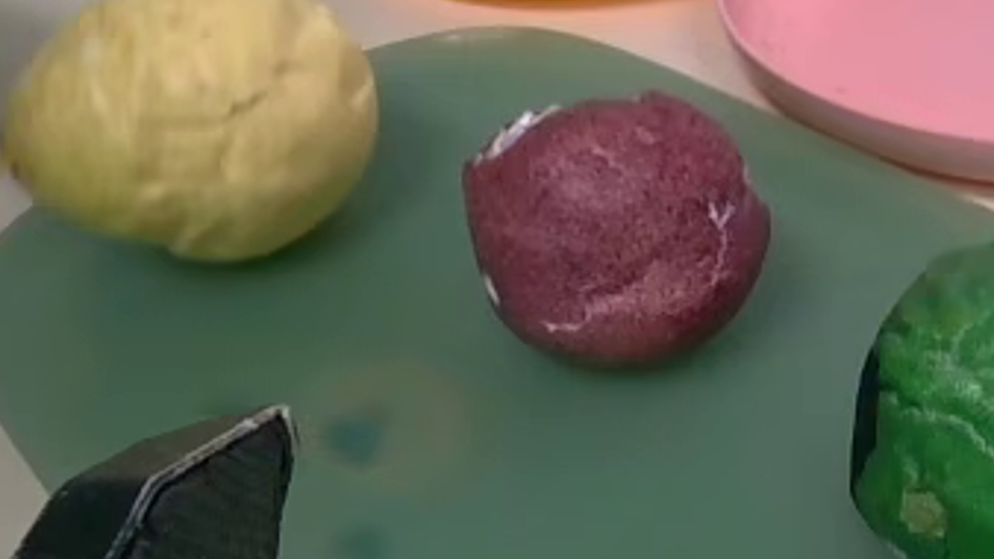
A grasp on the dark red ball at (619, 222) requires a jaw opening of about 0.059 meters.
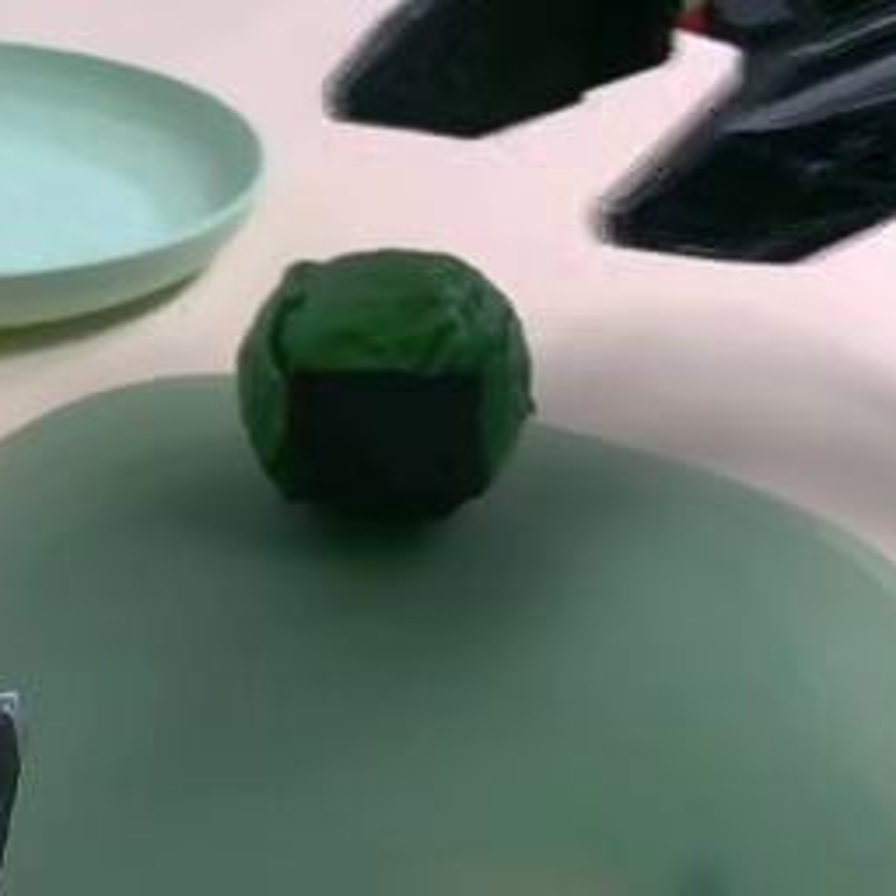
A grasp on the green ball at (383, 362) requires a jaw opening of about 0.057 meters.
